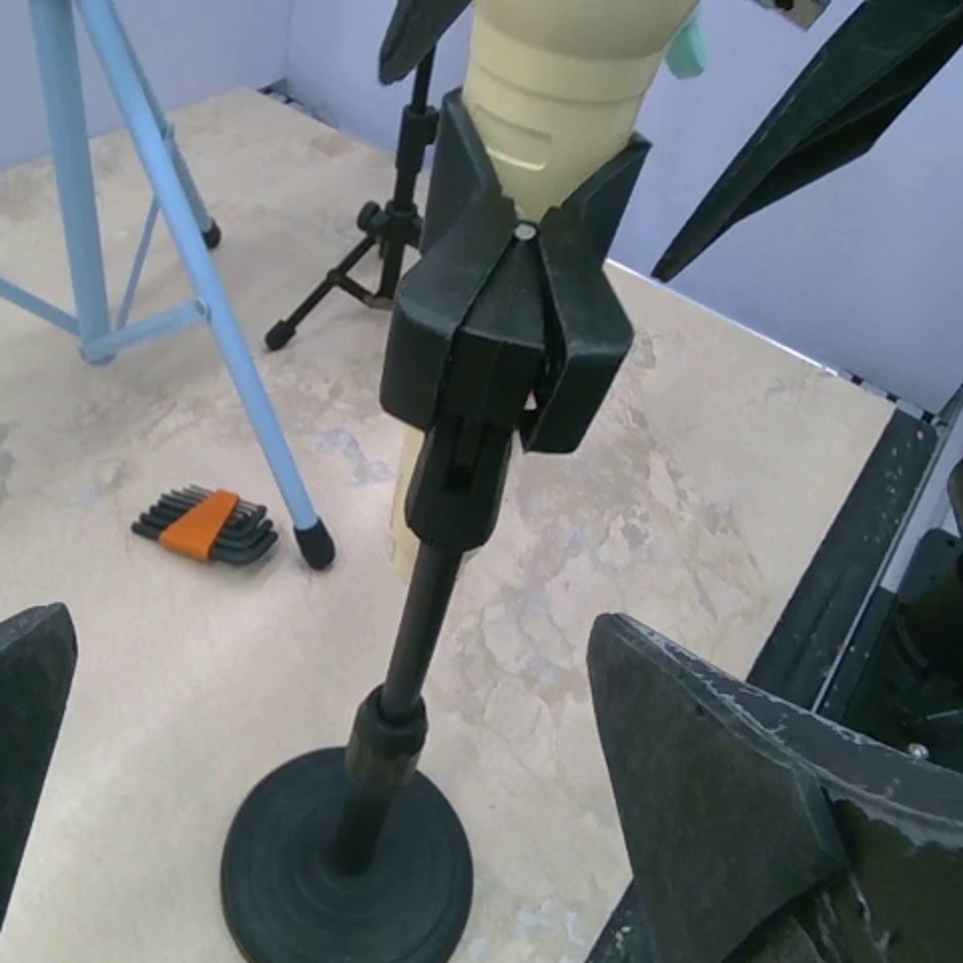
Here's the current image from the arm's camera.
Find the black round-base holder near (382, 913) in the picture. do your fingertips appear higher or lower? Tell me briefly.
The fingertips are higher in the picture.
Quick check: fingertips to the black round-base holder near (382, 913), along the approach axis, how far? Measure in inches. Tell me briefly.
1.0 in forward.
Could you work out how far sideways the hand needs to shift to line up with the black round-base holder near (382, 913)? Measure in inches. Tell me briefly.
Should be 0.5 in to the right.
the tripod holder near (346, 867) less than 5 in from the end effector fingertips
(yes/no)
no
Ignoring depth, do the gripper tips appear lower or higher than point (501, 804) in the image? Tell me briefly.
The gripper tips are higher in the image.
